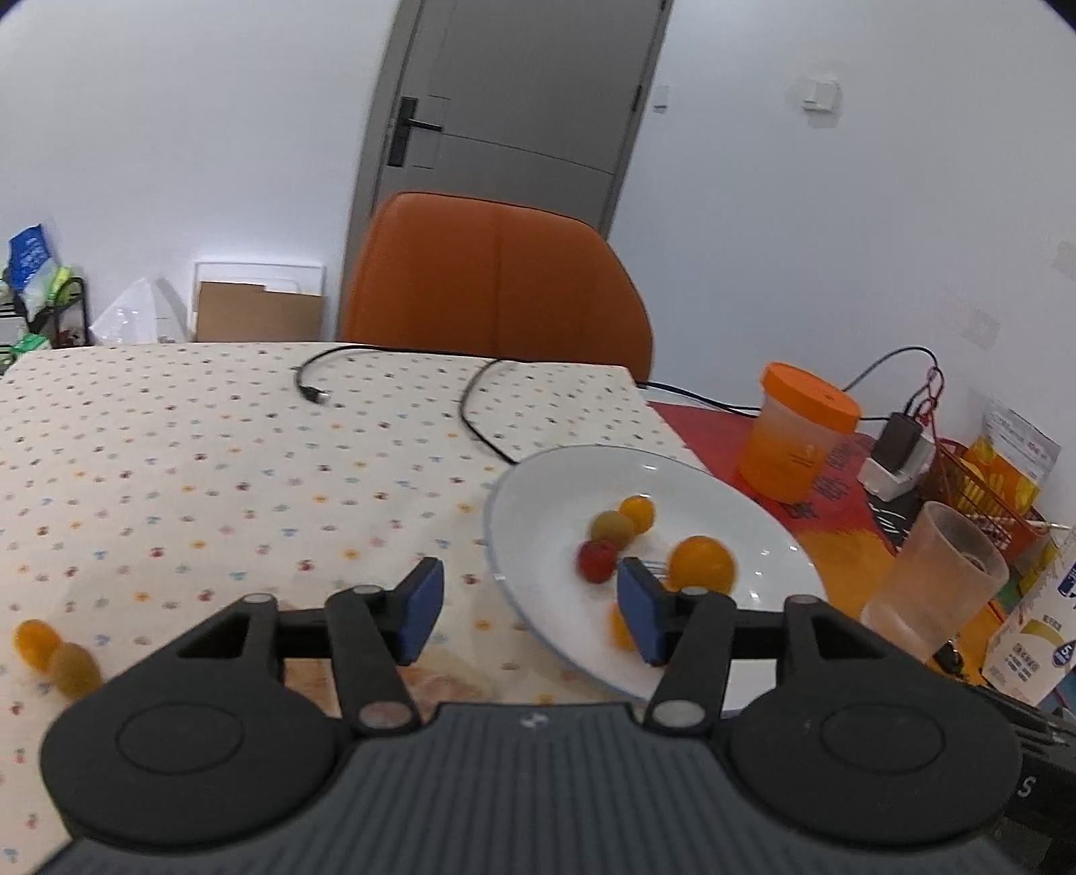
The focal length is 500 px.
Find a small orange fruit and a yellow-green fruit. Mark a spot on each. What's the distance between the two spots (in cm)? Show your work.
Small orange fruit: at (700, 560), depth ≈ 25.6 cm
Yellow-green fruit: at (614, 527), depth ≈ 29.3 cm
Difference in the image plane ≈ 4.4 cm
Depth difference = 29.3 - 25.6 = 3.7 cm
Distance = √(difference in the image plane² + depth difference²) = √(4.4² + 3.7²) = 5.7 cm
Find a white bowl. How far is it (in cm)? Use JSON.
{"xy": [543, 505], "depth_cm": 30.1}
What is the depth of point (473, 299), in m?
0.650
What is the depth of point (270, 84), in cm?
109.3
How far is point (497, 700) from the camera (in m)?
0.203
